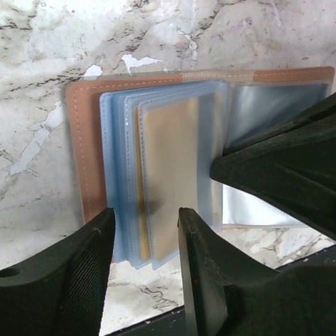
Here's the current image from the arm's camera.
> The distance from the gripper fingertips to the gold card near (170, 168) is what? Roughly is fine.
3 centimeters
